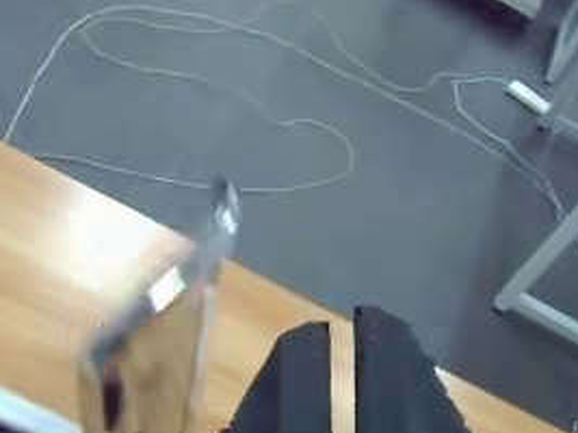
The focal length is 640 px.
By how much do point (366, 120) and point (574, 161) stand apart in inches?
38.74

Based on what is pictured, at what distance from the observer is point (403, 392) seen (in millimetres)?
79

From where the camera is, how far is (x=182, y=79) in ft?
7.212

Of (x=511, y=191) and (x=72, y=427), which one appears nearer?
(x=72, y=427)

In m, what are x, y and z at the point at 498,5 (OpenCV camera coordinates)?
(1.124, -1.102, 3.678)

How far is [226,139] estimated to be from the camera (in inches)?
80.68

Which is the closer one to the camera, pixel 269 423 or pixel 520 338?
pixel 269 423

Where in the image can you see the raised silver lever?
(163, 351)

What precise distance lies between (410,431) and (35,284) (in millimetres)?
511

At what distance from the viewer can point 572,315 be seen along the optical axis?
1989mm

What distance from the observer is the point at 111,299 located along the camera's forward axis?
0.545 metres

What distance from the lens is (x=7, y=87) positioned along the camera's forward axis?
188.7 cm

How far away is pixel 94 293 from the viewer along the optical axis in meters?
0.544

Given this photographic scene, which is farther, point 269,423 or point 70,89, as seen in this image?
point 70,89

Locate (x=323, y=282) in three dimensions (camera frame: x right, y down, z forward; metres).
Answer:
(0.093, 0.177, 1.747)

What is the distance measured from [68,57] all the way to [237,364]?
175.3 centimetres

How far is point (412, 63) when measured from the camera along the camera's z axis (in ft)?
9.338

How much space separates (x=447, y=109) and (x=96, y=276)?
2311mm
